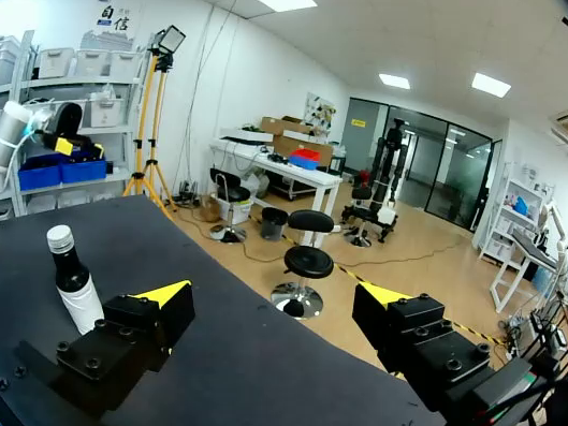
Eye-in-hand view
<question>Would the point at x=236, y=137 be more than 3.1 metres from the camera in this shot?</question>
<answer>No.</answer>
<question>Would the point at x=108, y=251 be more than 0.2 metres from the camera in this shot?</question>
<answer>Yes.</answer>
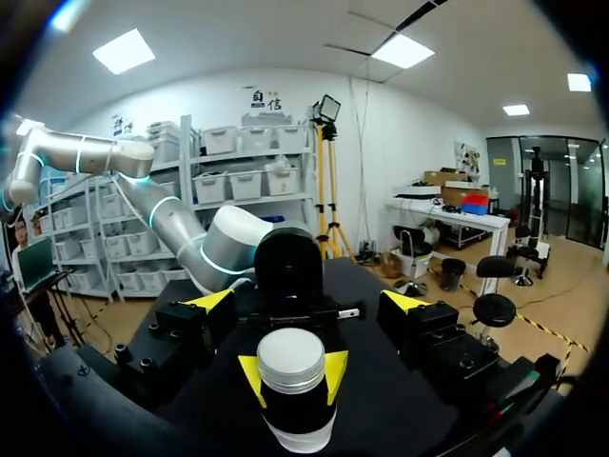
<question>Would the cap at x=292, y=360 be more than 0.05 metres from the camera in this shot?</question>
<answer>Yes.</answer>
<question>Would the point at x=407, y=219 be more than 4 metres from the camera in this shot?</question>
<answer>No.</answer>
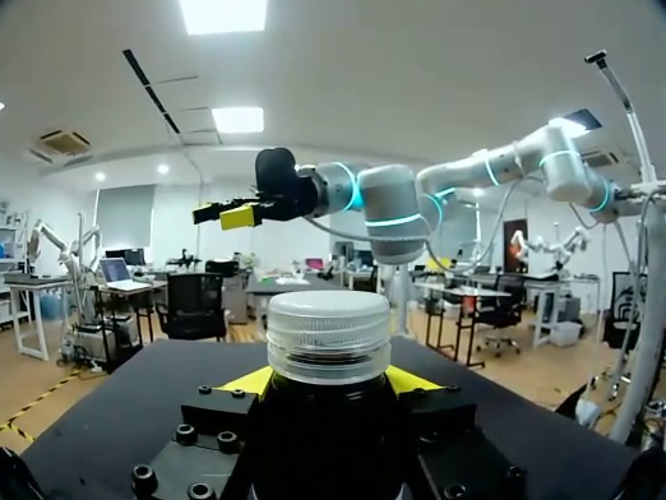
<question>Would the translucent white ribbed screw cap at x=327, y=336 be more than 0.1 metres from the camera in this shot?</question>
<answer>No.</answer>
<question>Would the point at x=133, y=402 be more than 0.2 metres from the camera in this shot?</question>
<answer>Yes.</answer>
